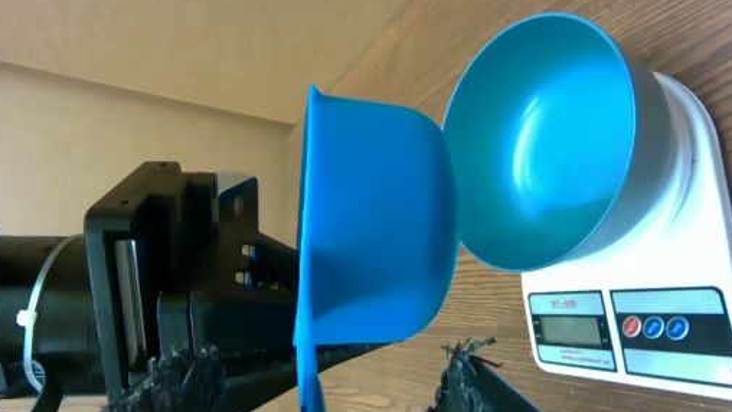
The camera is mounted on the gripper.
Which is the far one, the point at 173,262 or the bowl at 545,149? bowl at 545,149
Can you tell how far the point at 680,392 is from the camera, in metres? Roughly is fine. 0.31
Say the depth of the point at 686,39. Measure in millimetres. 328
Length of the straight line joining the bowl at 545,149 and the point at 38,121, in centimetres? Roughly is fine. 83
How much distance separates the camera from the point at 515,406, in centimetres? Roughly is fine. 7
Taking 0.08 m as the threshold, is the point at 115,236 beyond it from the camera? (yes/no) yes
